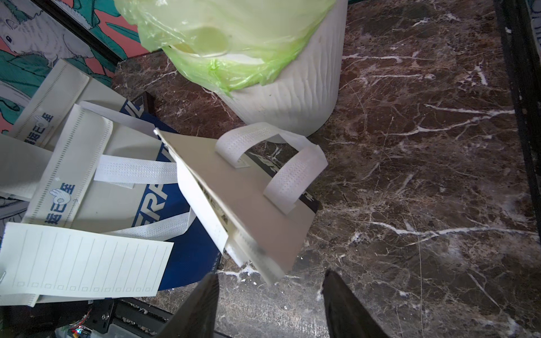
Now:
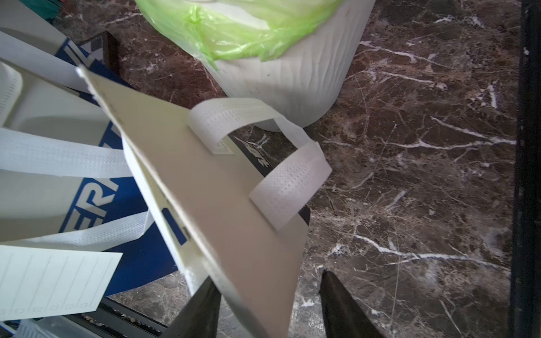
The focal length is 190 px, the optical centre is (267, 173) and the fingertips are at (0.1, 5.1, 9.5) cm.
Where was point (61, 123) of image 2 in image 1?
[132, 150]
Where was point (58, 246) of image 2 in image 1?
[132, 236]
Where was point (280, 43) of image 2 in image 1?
[273, 70]
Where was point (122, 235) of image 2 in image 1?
[172, 231]
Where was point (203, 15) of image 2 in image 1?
[219, 63]
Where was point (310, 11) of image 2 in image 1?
[289, 46]
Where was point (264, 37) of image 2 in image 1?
[261, 69]
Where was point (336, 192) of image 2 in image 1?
[347, 186]
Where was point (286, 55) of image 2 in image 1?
[280, 78]
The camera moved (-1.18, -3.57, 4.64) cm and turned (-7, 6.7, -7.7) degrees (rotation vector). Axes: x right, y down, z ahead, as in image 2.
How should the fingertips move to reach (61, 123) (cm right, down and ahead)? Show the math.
In image 1: (132, 150)
Lens distortion: small
With the camera's turn undone = (132, 150) rotated by (7, -6.7, 7.7) degrees = (97, 100)
Disparity in x = 97 - 61 = 36 px
Pixels from centre = 97 - 267 = -170 px
Depth = (focal length * move right - pixels from centre * move ahead) / disparity = (190 * (-1.18) - (-170) * 4.64) / 36 = (-224.2 - (-788.8)) / 36 = 564.6 / 36 = 15.7 cm
Right of the camera ~ -17.2 cm
Down from the camera ~ -3.9 cm
From the fingertips = (right, down, depth) - fingertips = (-17.2, -3.9, 15.7) - (0.1, 5.1, 9.5) = (-17.3, -9.0, 6.2) cm
Between the fingers? no
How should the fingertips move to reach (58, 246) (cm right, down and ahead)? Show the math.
In image 1: (132, 236)
Lens distortion: small
With the camera's turn undone = (132, 236) rotated by (7, -6.7, 7.7) degrees = (94, 195)
Disparity in y = 195 - 246 = -51 px
Pixels from centre = 195 - 173 = 22 px
Depth = (focal length * move down - pixels from centre * move ahead) / disparity = (190 * (-3.57) - 22 * 4.64) / (-51) = (-678.3 - 102.08) / (-51) = -780.38 / (-51) = 15.3 cm
Right of the camera ~ -17.0 cm
Down from the camera ~ 5.5 cm
From the fingertips = (right, down, depth) - fingertips = (-17.0, 5.5, 15.3) - (0.1, 5.1, 9.5) = (-17.1, 0.4, 5.8) cm
Between the fingers? no
